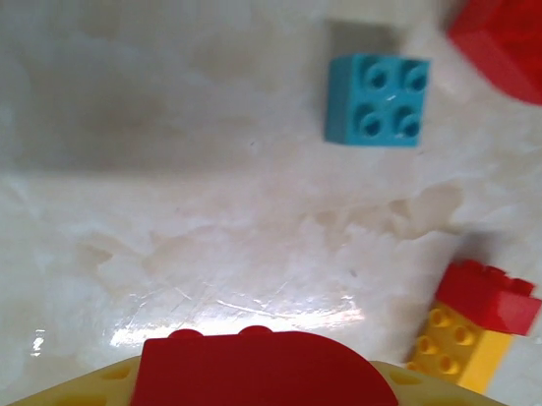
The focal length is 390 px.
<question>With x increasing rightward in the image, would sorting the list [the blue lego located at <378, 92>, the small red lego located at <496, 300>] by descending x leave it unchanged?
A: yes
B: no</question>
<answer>B</answer>
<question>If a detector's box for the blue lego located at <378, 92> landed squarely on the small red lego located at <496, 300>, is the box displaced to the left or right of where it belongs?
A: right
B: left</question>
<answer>A</answer>
